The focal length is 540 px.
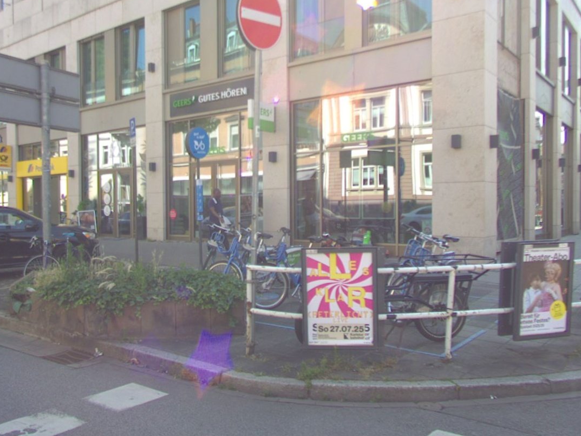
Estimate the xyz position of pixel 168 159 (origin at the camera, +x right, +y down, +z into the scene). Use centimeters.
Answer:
(-413, -191, 1782)

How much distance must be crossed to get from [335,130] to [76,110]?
32.4m

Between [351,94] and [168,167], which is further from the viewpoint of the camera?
[168,167]

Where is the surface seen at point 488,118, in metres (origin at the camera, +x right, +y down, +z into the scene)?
(4.20, -2.10, 12.44)

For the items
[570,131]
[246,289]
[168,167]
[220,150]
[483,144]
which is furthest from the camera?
[220,150]

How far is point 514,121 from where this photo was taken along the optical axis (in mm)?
15453

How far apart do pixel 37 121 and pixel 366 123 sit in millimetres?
32686

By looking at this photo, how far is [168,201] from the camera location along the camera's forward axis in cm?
1788

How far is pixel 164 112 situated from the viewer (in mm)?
17806

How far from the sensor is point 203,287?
20.6 feet

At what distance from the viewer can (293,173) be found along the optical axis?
1514 centimetres

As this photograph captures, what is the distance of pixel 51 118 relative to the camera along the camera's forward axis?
9563 mm

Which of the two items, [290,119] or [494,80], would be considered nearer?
[494,80]

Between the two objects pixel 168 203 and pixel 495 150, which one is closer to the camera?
pixel 495 150

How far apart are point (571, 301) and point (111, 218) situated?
17.9 m

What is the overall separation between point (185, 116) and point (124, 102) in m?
3.21

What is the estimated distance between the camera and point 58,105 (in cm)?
971

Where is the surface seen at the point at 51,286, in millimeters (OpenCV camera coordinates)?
(-2995, 838, 6434)

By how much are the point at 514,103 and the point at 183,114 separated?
953 cm

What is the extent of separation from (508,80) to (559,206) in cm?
611

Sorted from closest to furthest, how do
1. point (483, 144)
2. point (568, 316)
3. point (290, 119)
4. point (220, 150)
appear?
point (568, 316), point (483, 144), point (290, 119), point (220, 150)

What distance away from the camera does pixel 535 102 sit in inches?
644

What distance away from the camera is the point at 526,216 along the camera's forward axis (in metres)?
16.0
